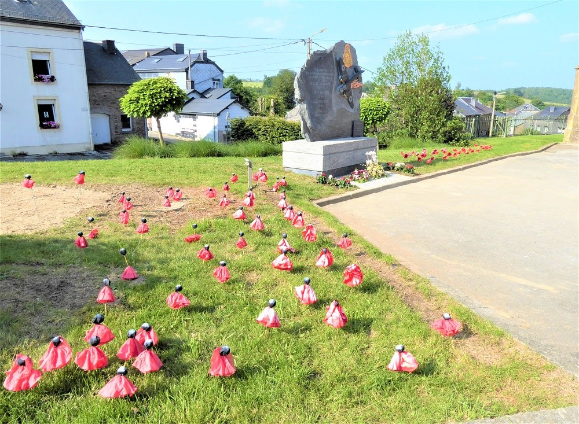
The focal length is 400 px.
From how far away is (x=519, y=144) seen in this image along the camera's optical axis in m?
19.5

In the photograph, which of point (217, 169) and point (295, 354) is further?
point (217, 169)

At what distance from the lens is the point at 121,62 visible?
90.8 feet

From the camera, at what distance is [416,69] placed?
21.8m

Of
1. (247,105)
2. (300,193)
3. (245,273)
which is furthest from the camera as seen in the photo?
(247,105)

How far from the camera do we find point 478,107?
5075cm

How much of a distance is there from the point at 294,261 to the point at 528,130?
44.0 meters

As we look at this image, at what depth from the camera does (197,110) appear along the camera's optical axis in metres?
35.1

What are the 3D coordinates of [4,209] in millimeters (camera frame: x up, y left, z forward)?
(35, 4307, 6082)

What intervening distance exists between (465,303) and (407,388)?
1.63 metres

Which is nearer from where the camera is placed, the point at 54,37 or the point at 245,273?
the point at 245,273

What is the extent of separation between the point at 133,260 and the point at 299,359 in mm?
2442

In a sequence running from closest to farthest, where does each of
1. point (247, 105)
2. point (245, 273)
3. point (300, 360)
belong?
point (300, 360), point (245, 273), point (247, 105)

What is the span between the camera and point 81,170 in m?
8.98

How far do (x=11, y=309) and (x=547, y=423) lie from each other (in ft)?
13.4

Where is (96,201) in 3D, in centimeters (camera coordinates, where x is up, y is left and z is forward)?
(17, 324, 674)

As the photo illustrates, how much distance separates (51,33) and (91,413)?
82.2 ft

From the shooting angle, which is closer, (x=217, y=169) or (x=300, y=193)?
(x=300, y=193)

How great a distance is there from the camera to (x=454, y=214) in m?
7.38

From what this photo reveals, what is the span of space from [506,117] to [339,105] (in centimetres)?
2354

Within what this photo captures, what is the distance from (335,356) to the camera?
307 centimetres

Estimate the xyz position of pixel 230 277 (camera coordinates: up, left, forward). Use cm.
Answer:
(-67, 60, 411)

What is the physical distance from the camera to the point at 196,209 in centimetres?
662
